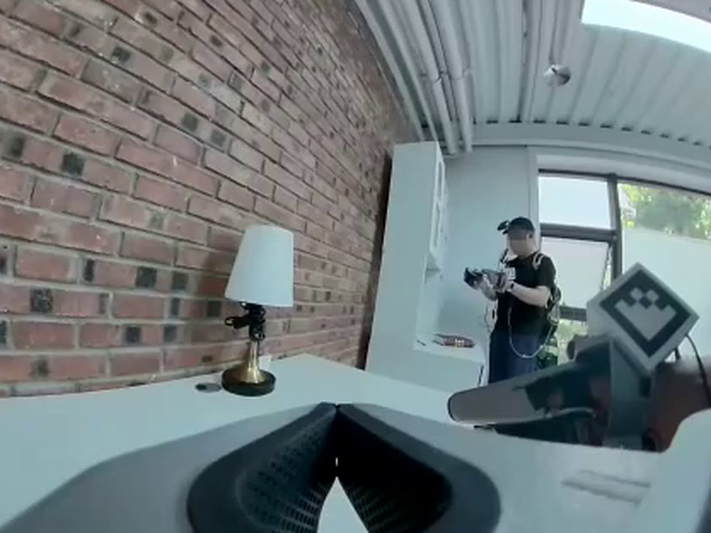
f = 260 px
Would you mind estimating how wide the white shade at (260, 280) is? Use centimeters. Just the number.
13
